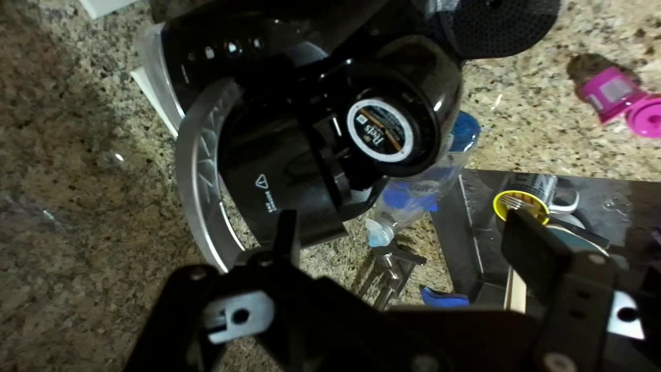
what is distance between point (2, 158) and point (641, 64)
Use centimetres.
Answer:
63.6 centimetres
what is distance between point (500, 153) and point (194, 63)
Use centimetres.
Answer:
43.2 centimetres
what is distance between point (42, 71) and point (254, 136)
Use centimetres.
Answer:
28.3 centimetres
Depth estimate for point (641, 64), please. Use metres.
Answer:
0.385 metres
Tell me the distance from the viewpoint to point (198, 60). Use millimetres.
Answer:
266 millimetres
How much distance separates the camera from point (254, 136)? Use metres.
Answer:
0.250 metres
